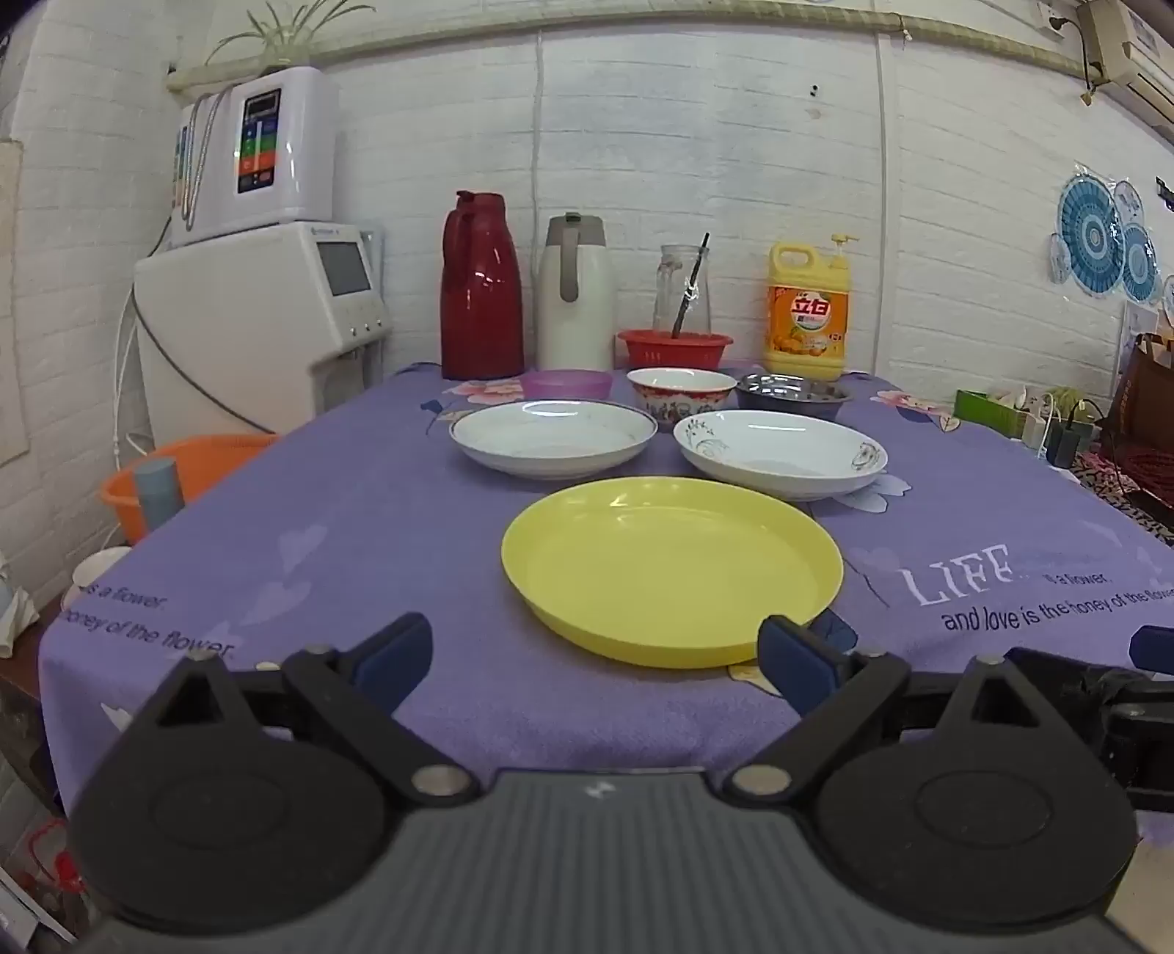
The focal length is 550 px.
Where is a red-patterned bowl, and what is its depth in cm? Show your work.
Position in the image: (681, 396)
Edge pixels: (635, 392), (727, 400)
Size in the image = √((727 − 635)² + (400 − 392)²) = 92 px
Actual size ≈ 8.9 cm
Depth = focal length × actual size / size in the image = 550 × 8.9 / 92 = 53.2 cm
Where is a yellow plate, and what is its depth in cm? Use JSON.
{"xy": [671, 569], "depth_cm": 29.3}
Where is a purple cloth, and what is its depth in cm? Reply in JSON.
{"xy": [352, 528], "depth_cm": 32.8}
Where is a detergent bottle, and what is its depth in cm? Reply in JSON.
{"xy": [807, 312], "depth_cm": 83.2}
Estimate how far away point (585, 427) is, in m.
0.503
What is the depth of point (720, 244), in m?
0.898
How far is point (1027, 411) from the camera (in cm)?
83.5
